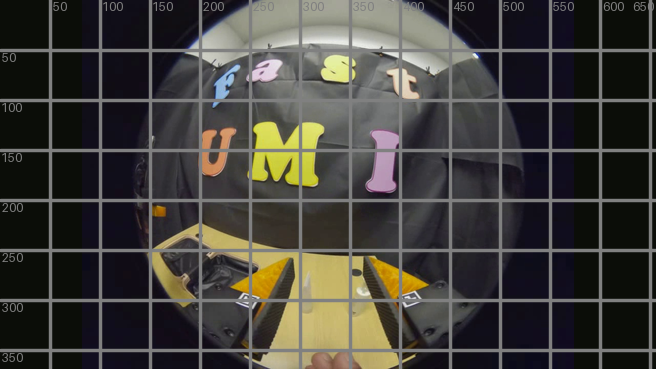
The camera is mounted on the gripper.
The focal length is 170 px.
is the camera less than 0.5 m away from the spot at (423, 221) no
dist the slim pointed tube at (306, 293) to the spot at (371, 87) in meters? approximately 1.039 m
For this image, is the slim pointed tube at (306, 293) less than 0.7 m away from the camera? yes
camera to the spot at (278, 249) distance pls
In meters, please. approximately 0.844 m
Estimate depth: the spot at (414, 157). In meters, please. approximately 0.769 m
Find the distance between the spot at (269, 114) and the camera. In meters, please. approximately 0.722 m
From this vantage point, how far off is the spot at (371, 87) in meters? approximately 0.677 m
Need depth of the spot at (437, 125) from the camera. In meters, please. approximately 0.758 m
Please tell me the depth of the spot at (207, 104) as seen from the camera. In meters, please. approximately 0.720 m
